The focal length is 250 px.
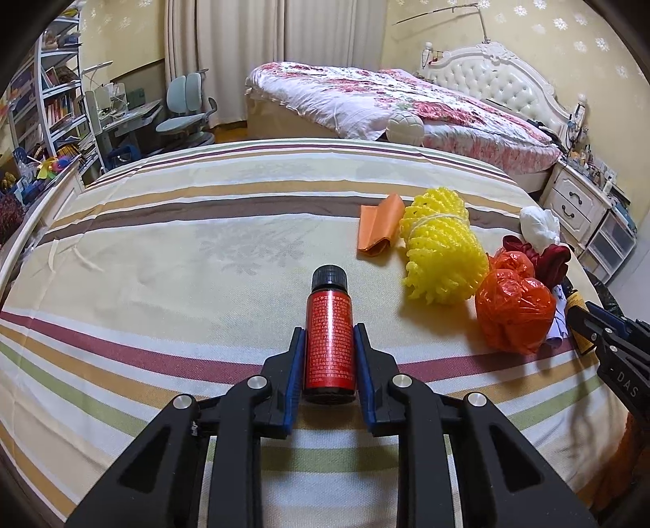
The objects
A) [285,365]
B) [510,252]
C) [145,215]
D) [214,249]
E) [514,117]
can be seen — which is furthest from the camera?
[514,117]

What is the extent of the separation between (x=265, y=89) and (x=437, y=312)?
1.44m

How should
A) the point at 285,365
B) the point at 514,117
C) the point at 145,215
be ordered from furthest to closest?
the point at 514,117 → the point at 145,215 → the point at 285,365

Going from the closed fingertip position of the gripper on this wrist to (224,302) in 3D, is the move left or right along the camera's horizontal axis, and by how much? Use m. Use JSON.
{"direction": "left", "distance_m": 0.063}

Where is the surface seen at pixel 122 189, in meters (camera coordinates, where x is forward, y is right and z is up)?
(0.243, -0.288, 0.117)

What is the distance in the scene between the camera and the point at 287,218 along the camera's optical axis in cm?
19.3

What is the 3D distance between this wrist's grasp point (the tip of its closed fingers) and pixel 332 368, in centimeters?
3.5

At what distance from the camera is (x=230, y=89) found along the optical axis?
192.3 cm

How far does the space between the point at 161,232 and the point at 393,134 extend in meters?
0.52

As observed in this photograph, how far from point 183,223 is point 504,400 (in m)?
0.27

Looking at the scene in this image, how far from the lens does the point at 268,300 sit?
0.468ft

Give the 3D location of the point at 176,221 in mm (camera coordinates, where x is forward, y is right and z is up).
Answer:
(190, -136, 46)

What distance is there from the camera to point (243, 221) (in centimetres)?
19.0

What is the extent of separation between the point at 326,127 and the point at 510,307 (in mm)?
679

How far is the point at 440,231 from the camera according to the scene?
0.13m

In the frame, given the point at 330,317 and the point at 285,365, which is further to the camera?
the point at 330,317

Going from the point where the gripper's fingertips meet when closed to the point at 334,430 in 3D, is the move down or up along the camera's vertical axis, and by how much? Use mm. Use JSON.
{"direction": "down", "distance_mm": 36}

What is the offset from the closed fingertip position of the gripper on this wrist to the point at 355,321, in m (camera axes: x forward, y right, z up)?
(0.005, 0.015, 0.008)

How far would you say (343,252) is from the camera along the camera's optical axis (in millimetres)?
171

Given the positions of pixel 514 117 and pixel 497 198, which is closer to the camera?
pixel 497 198

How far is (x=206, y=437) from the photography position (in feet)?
0.20

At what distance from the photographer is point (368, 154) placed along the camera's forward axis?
291 millimetres

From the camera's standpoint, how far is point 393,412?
0.07 metres

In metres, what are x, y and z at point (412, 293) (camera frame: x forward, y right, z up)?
(0.150, 0.052, -0.013)

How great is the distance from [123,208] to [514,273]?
0.36 m

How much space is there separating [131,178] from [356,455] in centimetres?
41.6

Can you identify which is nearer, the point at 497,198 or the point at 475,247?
the point at 475,247
